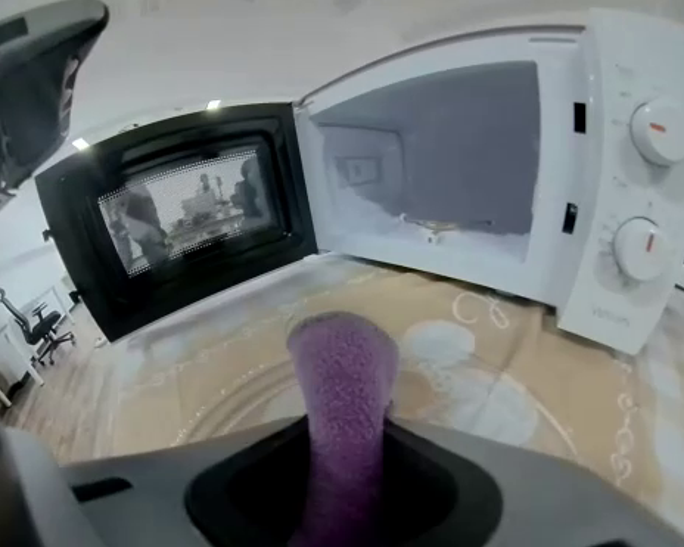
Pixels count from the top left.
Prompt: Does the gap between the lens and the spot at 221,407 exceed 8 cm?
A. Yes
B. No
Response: A

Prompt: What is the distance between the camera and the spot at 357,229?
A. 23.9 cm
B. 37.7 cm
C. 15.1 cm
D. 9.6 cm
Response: B

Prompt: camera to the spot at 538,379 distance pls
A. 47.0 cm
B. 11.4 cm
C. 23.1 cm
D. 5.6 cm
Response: B

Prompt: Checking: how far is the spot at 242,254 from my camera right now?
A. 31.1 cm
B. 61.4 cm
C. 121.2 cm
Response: A

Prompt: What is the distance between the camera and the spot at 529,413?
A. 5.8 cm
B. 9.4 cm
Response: B

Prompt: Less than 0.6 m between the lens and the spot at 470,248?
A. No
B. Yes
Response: B

